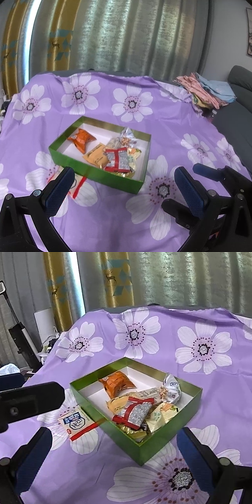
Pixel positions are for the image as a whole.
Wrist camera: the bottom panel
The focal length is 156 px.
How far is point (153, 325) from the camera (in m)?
0.60
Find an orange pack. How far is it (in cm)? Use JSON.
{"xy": [116, 384], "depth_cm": 42.4}
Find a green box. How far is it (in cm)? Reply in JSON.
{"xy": [160, 445], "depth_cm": 26.4}
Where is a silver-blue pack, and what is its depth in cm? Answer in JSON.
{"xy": [171, 387], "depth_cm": 35.2}
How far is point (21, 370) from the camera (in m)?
1.78
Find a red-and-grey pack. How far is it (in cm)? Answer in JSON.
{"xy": [135, 412], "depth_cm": 28.7}
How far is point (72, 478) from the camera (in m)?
0.25
